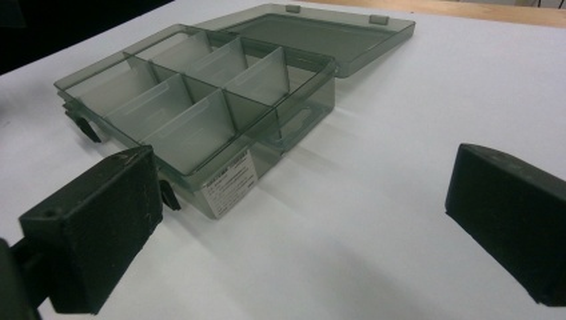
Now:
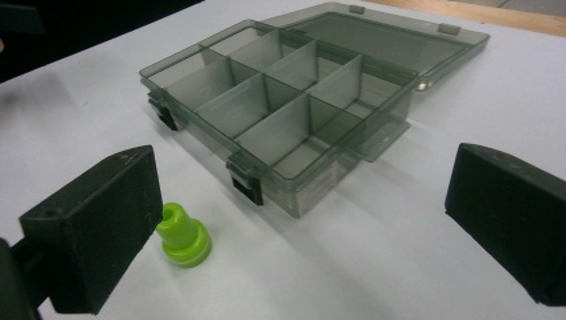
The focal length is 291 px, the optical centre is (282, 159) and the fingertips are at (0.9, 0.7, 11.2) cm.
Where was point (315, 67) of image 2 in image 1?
[244, 65]
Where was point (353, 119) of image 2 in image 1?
[261, 107]
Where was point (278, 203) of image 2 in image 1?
[196, 206]
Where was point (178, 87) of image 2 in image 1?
[92, 95]
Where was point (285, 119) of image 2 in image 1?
[200, 117]
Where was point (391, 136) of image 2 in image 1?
[310, 123]
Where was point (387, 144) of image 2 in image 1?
[306, 131]
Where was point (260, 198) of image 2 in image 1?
[176, 201]
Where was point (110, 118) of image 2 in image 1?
[31, 136]
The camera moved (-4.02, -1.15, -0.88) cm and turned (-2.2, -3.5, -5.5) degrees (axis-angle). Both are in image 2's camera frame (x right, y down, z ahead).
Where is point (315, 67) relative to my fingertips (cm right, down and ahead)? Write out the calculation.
Match in image 1: (244, 65)
Lens distortion: small
Corrected for the turn = (244, 65) rotated by (2.2, 3.5, 5.5) degrees = (271, 51)
Shift in x = 271 − 315 = -44 px
Pixels from centre = 271 − 282 = -11 px
Depth = (focal length × move right − pixels from centre × move ahead) ÷ shift = (291 × (-4.02) − (-11) × (-0.88)) ÷ (-44) = (-1169.82 − 9.68) ÷ (-44) = -1179.5 ÷ (-44) = 26.8 cm
Right of the camera = (x − centre x) × depth ÷ focal length = (315 − 282) × 26.8 ÷ 291 = 3.0 cm
Down from the camera = (y − centre y) × depth ÷ focal length = (67 − 159) × 26.8 ÷ 291 = -8.5 cm
Offset = (right, down, depth) − fingertips = (3.0, -8.5, 26.8) − (0.9, 0.7, 11.2) = (2.1, -9.2, 15.6) cm
Is that point where the fingertips would close? no
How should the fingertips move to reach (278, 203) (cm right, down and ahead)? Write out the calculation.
Match in image 1: (196, 206)
Lens distortion: small
Corrected for the turn = (196, 206) rotated by (2.2, 3.5, 5.5) degrees = (212, 187)
Shift in x = 212 − 278 = -66 px
Pixels from centre = 212 − 282 = -70 px
Depth = (focal length × move right − pixels from centre × move ahead) ÷ shift = (291 × (-4.02) − (-70) × (-0.88)) ÷ (-66) = (-1169.82 − 61.6) ÷ (-66) = -1231.42 ÷ (-66) = 18.7 cm
Right of the camera = (x − centre x) × depth ÷ focal length = (278 − 282) × 18.7 ÷ 291 = -0.3 cm
Down from the camera = (y − centre y) × depth ÷ focal length = (203 − 159) × 18.7 ÷ 291 = 2.8 cm
Offset = (right, down, depth) − fingertips = (-0.3, 2.8, 18.7) − (0.9, 0.7, 11.2) = (-1.2, 2.1, 7.5) cm
Is that point where the fingertips would close? no
